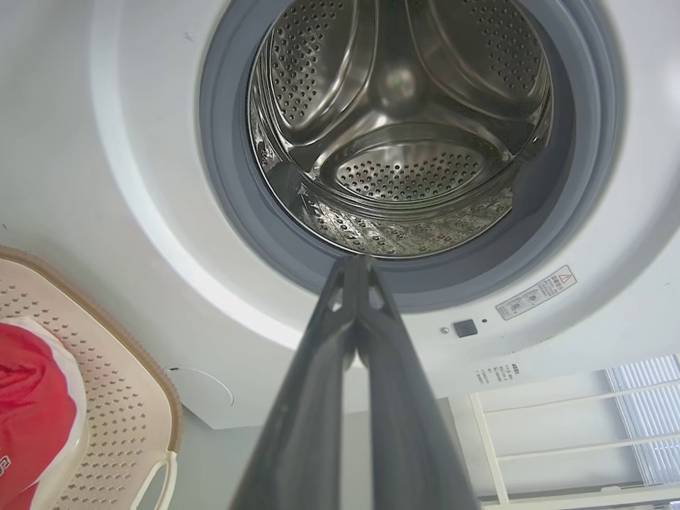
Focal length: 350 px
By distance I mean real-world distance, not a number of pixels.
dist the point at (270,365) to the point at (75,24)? ~39.3cm
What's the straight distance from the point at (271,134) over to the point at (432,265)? ~45.1cm
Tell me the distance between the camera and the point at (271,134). ~69.4cm
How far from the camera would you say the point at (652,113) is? ~23.7cm
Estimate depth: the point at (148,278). ~40.7cm
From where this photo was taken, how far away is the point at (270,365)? ~46.4cm
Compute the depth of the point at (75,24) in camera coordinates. ~26.1cm
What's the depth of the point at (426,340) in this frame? ~41.4cm
